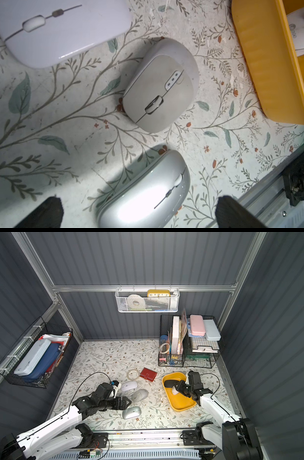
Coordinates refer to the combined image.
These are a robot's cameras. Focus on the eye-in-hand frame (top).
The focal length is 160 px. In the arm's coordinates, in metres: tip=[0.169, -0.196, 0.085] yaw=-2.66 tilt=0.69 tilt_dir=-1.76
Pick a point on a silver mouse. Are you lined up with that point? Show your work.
Silver mouse: at (146, 221)
Going straight down, the gripper lands at: (103, 170)
Gap right in the image ~ 0.036 m
Gap up in the image ~ -0.044 m
Image right, in the arm's axes = (cos(yaw), sin(yaw)) = (cos(-2.66), sin(-2.66)) = (-0.886, -0.463)
Image up, in the arm's axes = (-sin(yaw), cos(yaw)) = (0.463, -0.886)
Move = gap right * image right + gap up * image up = 0.036 * (-0.886, -0.463) + (-0.044) * (0.463, -0.886) = (-0.052, 0.022) m
New position = tip + move = (0.169, -0.196) + (-0.052, 0.022) = (0.117, -0.174) m
Length of the move = sqrt((-0.052)**2 + 0.022**2) = 0.056 m
Lined up (within 0.02 m)? 0.056 >= 0.02, so no
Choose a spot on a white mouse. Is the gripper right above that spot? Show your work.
White mouse: at (60, 16)
Going straight down, the gripper lands at: (103, 170)
Gap right in the image ~ -0.041 m
Gap up in the image ~ 0.118 m
Image right, in the arm's axes = (cos(yaw), sin(yaw)) = (cos(-2.66), sin(-2.66)) = (-0.886, -0.463)
Image up, in the arm's axes = (-sin(yaw), cos(yaw)) = (0.463, -0.886)
Move = gap right * image right + gap up * image up = -0.041 * (-0.886, -0.463) + 0.118 * (0.463, -0.886) = (0.091, -0.086) m
New position = tip + move = (0.169, -0.196) + (0.091, -0.086) = (0.260, -0.282) m
Length of the move = sqrt(0.091**2 + (-0.086)**2) = 0.125 m
Lined up (within 0.02 m)? 0.125 >= 0.02, so no
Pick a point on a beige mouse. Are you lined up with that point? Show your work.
Beige mouse: at (161, 87)
Going straight down, the gripper lands at: (103, 170)
Gap right in the image ~ 0.044 m
Gap up in the image ~ 0.074 m
Image right, in the arm's axes = (cos(yaw), sin(yaw)) = (cos(-2.66), sin(-2.66)) = (-0.886, -0.463)
Image up, in the arm's axes = (-sin(yaw), cos(yaw)) = (0.463, -0.886)
Move = gap right * image right + gap up * image up = 0.044 * (-0.886, -0.463) + 0.074 * (0.463, -0.886) = (-0.005, -0.086) m
New position = tip + move = (0.169, -0.196) + (-0.005, -0.086) = (0.164, -0.282) m
Length of the move = sqrt((-0.005)**2 + (-0.086)**2) = 0.086 m
Lined up (within 0.02 m)? 0.086 >= 0.02, so no
